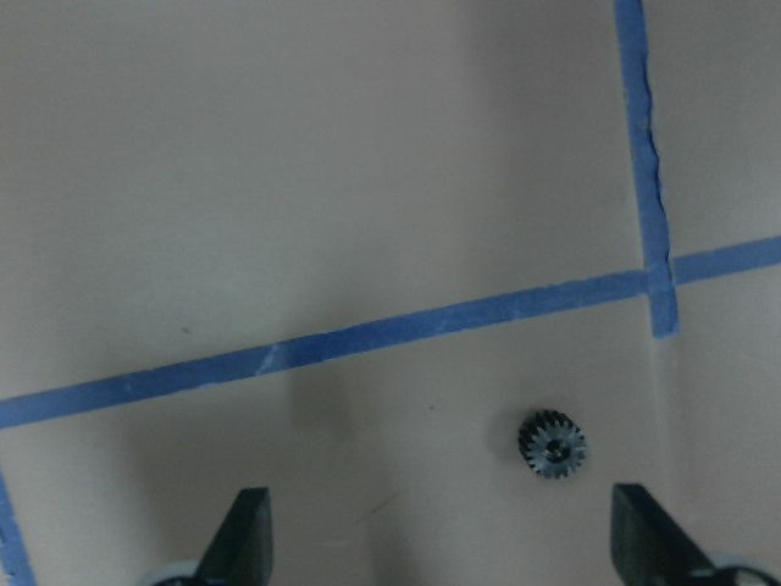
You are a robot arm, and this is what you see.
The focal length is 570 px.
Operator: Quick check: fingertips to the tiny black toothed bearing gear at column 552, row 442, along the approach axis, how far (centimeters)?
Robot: 3.9 cm
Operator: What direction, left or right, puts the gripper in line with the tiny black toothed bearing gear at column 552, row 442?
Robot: right
